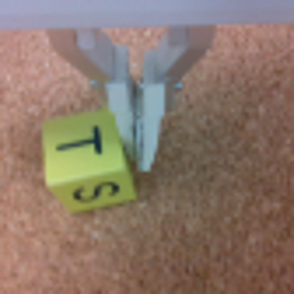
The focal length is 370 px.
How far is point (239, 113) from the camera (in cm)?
20.7
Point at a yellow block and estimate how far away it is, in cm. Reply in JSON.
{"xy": [85, 166], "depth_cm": 16.0}
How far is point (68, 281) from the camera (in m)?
0.172
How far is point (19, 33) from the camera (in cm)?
25.1
